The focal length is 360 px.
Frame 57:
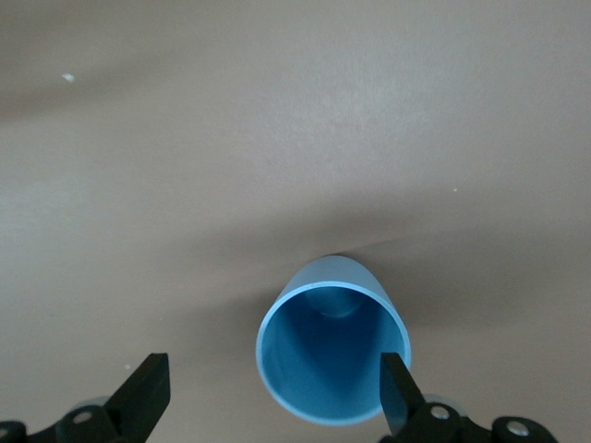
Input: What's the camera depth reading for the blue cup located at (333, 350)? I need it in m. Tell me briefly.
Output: Close to 0.259m.
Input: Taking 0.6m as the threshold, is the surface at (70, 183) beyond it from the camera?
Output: no
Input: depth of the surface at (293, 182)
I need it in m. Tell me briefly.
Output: It's 0.277m away.
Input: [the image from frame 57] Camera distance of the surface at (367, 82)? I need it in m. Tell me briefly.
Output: About 0.258m from the camera.
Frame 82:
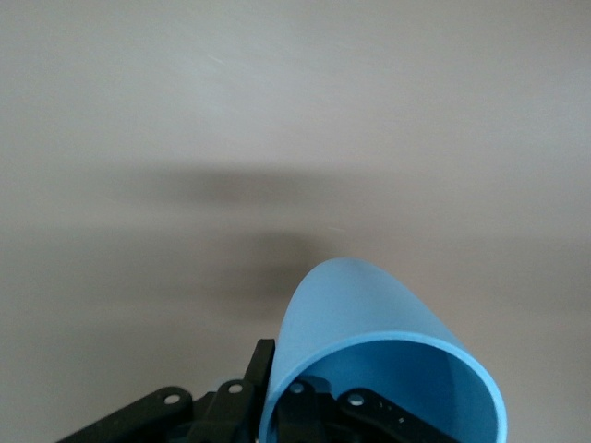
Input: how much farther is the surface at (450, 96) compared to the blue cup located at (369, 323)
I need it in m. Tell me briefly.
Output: 0.203m more distance.
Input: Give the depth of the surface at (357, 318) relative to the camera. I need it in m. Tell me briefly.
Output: Its depth is about 0.121m.
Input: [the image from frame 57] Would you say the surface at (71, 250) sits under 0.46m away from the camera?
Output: yes
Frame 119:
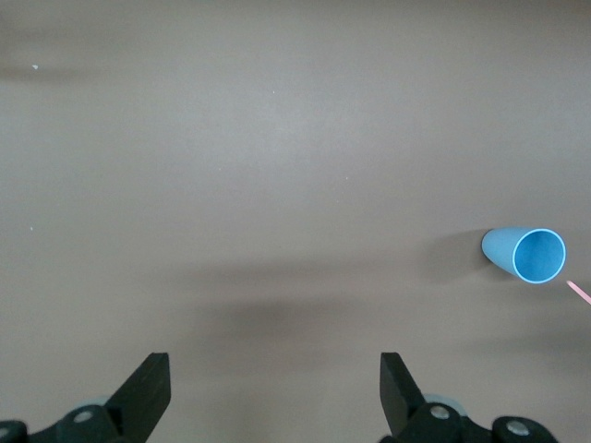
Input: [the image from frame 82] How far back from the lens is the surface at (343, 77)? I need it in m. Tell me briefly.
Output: The surface at (343, 77) sits about 0.304m away.
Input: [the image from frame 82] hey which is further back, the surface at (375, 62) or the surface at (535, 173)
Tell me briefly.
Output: Looks like the surface at (535, 173).
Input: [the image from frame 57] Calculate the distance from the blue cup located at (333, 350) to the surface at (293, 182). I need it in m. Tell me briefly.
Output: Approximately 0.128m.
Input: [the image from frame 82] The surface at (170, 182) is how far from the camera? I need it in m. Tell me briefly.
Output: That's 0.311m.
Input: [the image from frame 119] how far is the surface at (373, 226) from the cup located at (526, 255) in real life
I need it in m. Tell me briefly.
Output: approx 0.254m
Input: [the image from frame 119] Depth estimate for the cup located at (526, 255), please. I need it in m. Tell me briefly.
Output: Roughly 0.582m.
